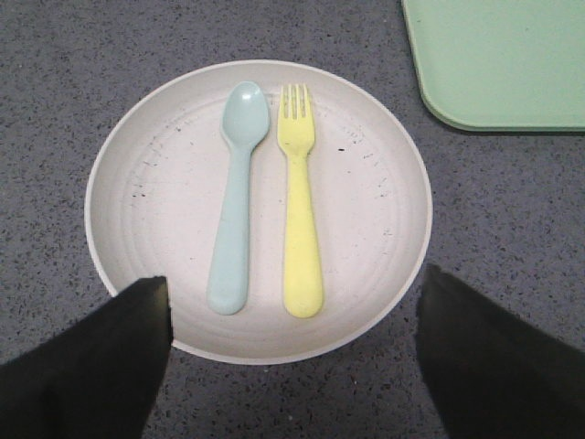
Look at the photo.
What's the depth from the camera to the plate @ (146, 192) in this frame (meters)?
0.280 meters, roughly.

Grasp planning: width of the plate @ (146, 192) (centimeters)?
I'd put it at 19.3 centimeters.

